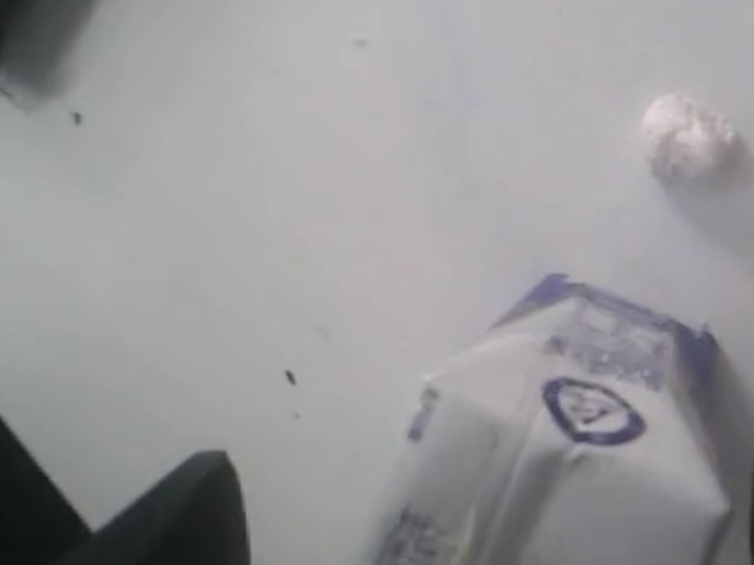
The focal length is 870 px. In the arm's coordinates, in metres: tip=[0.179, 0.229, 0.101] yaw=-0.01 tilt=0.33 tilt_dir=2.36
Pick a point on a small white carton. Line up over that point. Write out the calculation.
Small white carton: pixel (524, 530)
Spot straight below the gripper: (478, 527)
Error right in the image ≈ 0.009 m
Error up in the image ≈ 0.007 m
Image right, in the arm's axes = (cos(yaw), sin(yaw)) = (cos(-0.01), sin(-0.01)) = (1.000, -0.010)
Image up, in the arm's axes = (-sin(yaw), cos(yaw)) = (0.010, 1.000)
Move = error right * image right + error up * image up = 0.009 * (1.000, -0.010) + 0.007 * (0.010, 1.000) = (0.009, 0.007) m
Target = tip + move = (0.179, 0.229) + (0.009, 0.007) = (0.188, 0.236) m
Distance to move = sqrt(0.009^2 + 0.007^2) = 0.011 m
Lined up to begin with (within 0.02 m)? 0.011 < 0.02, so yes
